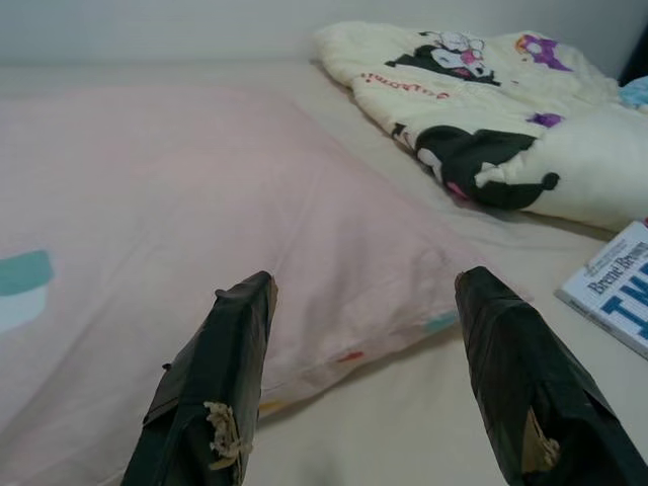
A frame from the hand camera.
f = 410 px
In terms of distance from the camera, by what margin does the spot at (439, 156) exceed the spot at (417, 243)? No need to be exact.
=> I'd say 0.24 m.
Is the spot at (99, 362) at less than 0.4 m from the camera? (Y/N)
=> Y
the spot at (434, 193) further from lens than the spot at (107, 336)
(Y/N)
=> Y
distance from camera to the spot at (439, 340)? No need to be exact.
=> Estimated at 0.34 m.
